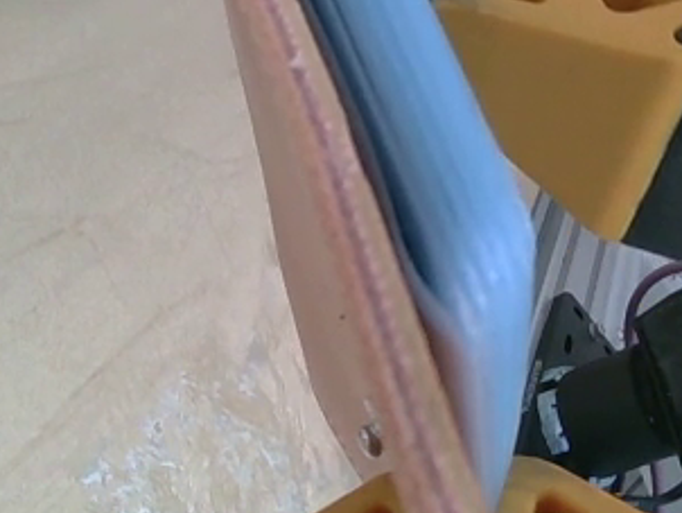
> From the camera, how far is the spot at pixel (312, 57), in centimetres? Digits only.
6.5
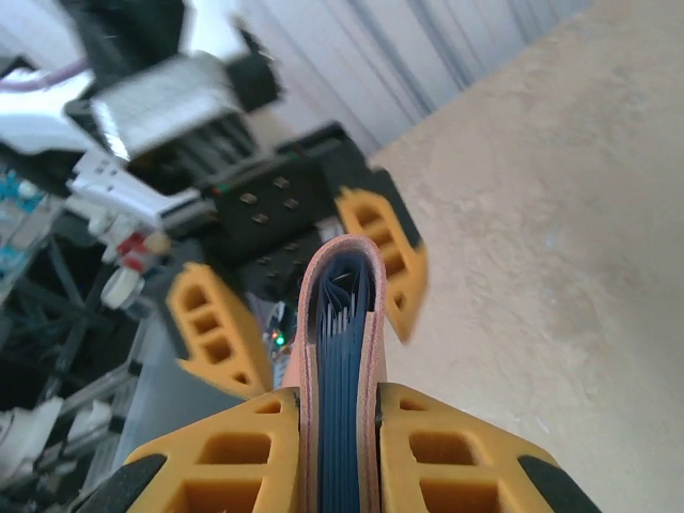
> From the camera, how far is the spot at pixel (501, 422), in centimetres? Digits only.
34.0
